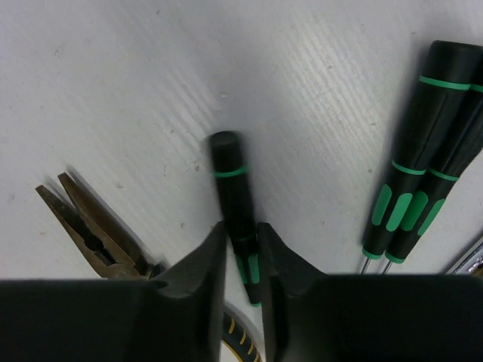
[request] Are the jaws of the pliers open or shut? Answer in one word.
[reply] Open
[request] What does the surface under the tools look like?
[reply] It is a pale grey surface with faint streaks and small specks or stains scattered over it.
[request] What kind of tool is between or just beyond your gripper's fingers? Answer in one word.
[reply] Screwdriver
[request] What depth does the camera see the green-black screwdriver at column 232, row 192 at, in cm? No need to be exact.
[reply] 13 centimeters
